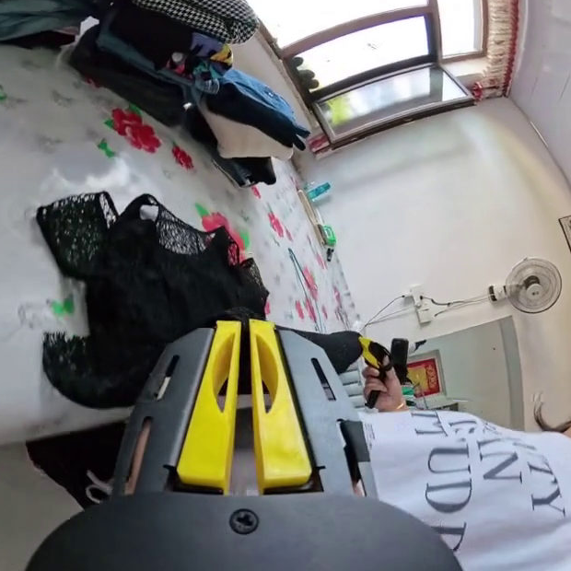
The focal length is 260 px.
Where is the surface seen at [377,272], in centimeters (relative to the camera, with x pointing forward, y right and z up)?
(266.0, 95.7, 15.3)

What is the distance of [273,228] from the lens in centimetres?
139.6

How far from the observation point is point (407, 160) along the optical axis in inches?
100.73

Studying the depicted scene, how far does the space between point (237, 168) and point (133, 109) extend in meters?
0.523

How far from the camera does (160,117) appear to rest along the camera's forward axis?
0.739 meters

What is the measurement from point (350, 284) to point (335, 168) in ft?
4.325

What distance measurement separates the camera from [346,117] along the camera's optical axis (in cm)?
272.3

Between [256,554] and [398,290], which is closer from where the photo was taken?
[256,554]

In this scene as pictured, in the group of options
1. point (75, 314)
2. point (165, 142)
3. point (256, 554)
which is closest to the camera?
point (256, 554)

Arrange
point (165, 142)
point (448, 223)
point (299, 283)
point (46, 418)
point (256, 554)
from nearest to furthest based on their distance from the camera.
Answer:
point (256, 554) < point (46, 418) < point (165, 142) < point (299, 283) < point (448, 223)

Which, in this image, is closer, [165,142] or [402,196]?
[165,142]

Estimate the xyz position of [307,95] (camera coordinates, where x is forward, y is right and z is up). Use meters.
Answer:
(2.515, 0.302, 2.119)

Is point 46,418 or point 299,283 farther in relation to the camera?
point 299,283

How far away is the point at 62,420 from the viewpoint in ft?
0.799

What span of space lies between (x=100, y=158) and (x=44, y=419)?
56.3 centimetres

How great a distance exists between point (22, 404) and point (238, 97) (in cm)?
104.8

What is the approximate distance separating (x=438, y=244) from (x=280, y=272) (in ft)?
6.615

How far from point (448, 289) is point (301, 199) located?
1.683m

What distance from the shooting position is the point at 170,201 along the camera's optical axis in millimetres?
674

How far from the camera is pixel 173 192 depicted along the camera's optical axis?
0.699 m

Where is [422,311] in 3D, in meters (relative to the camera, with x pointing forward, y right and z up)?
(2.419, 1.369, -0.224)

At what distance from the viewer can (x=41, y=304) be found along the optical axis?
0.920 ft

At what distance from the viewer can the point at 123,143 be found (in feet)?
1.857
